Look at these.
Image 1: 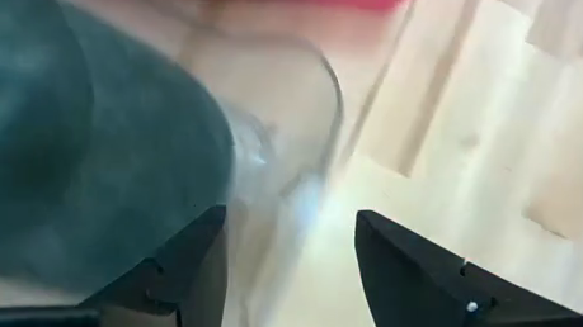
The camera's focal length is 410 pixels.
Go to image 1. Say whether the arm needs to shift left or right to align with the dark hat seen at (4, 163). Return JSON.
{"answer": "left"}
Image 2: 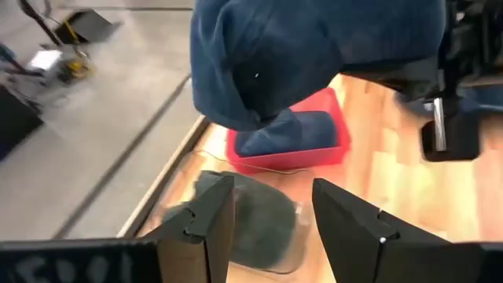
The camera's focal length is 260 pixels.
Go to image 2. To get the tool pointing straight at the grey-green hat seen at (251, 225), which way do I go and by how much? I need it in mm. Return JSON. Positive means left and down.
{"left_mm": 14, "down_mm": 211}
